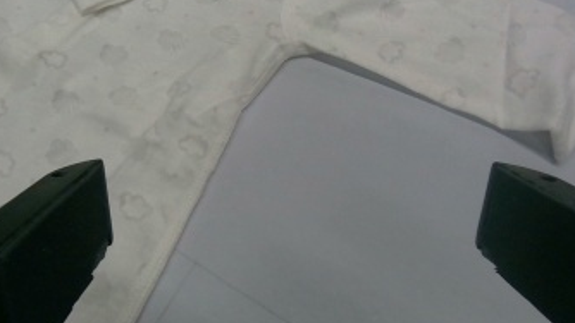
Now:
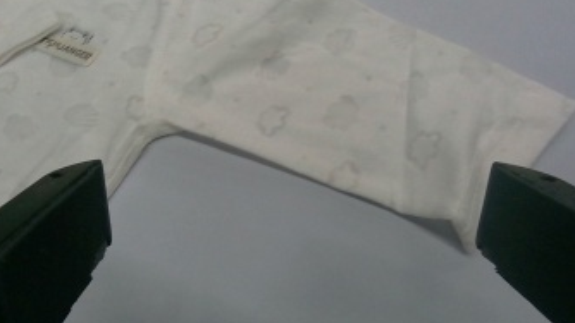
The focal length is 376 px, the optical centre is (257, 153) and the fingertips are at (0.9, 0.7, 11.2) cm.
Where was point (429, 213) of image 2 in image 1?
[529, 127]
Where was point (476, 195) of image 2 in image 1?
[569, 116]
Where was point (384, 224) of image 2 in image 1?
[484, 137]
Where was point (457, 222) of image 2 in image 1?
[554, 132]
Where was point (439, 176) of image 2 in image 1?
[537, 101]
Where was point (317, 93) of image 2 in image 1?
[429, 34]
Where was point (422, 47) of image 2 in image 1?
[520, 5]
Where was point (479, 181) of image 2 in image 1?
[571, 107]
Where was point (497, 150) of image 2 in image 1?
out of view
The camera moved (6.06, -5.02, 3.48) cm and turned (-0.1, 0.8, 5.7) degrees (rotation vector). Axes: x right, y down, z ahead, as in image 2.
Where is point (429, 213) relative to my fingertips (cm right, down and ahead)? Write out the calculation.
Same point in image 1: (529, 127)
Lens distortion: small
Corrected for the turn = (529, 127) rotated by (0.1, -0.8, -5.7) degrees = (517, 100)
Parallax in y = 100 - 213 = -113 px
Pixels from centre = 100 - 153 = -53 px
Depth = (focal length * move down - pixels from centre * move ahead) / parallax = (376 * (-5.02) - (-53) * 3.48) / (-113) = (-1887.52 - (-184.44)) / (-113) = -1703.08 / (-113) = 15.1 cm
Right of the camera = (x - centre x) * depth / focal length = (429 - 257) * 15.1 / 376 = 6.9 cm
Down from the camera = (y - centre y) * depth / focal length = (213 - 153) * 15.1 / 376 = 2.4 cm
Offset = (right, down, depth) - fingertips = (6.9, 2.4, 15.1) - (0.9, 0.7, 11.2) = (6.0, 1.7, 3.9) cm
Between the fingers? no
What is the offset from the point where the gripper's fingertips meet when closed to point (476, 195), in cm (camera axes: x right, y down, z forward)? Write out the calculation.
Same point in image 1: (569, 116)
Lens distortion: small
Corrected for the turn = (569, 116) rotated by (0.1, -0.8, -5.7) degrees = (555, 86)
Parallax in y = 86 - 195 = -109 px
Pixels from centre = 86 - 153 = -67 px
Depth = (focal length * move down - pixels from centre * move ahead) / parallax = (376 * (-5.02) - (-67) * 3.48) / (-109) = (-1887.52 - (-233.16)) / (-109) = -1654.36 / (-109) = 15.2 cm
Right of the camera = (x - centre x) * depth / focal length = (476 - 257) * 15.2 / 376 = 8.9 cm
Down from the camera = (y - centre y) * depth / focal length = (195 - 153) * 15.2 / 376 = 1.7 cm
Offset = (right, down, depth) - fingertips = (8.9, 1.7, 15.2) - (0.9, 0.7, 11.2) = (8.0, 1.0, 4.0) cm
Between the fingers? no
